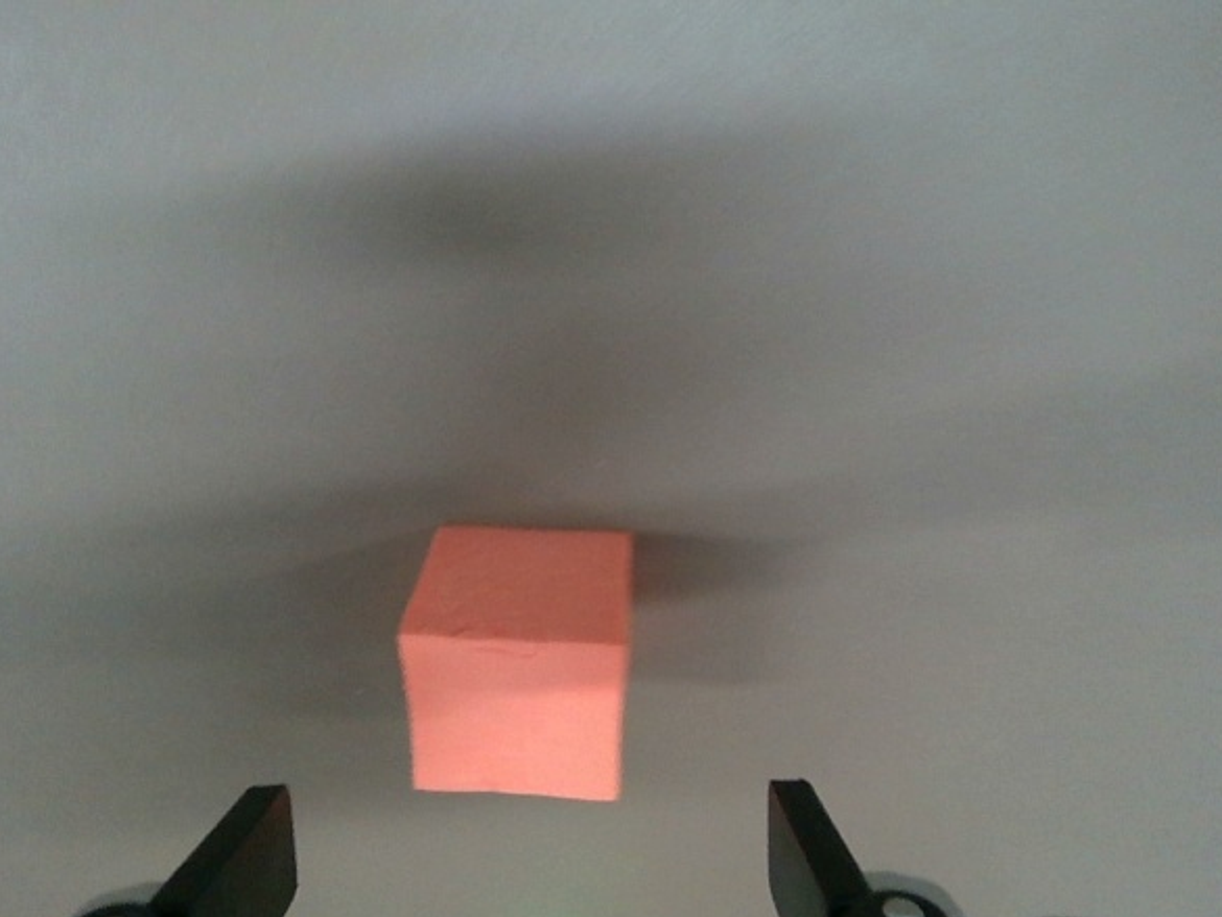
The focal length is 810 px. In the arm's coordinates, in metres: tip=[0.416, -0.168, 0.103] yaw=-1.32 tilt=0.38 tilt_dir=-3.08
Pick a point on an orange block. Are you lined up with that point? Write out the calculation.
Orange block: at (519, 617)
Going straight down, the gripper lands at: (564, 583)
Gap right in the image ≈ -0.011 m
Gap up in the image ≈ -0.004 m
Image right, in the arm's axes = (cos(yaw), sin(yaw)) = (cos(-1.32), sin(-1.32)) = (0.248, -0.969)
Image up, in the arm's axes = (-sin(yaw), cos(yaw)) = (0.969, 0.248)
Move = gap right * image right + gap up * image up = -0.011 * (0.248, -0.969) + (-0.004) * (0.969, 0.248) = (-0.007, 0.010) m
Goal = tip + move = (0.416, -0.168) + (-0.007, 0.010) = (0.409, -0.158) m
Length of the move = sqrt((-0.007)^2 + 0.010^2) = 0.012 m
Lined up (within 0.02 m)? 0.012 < 0.02, so yes
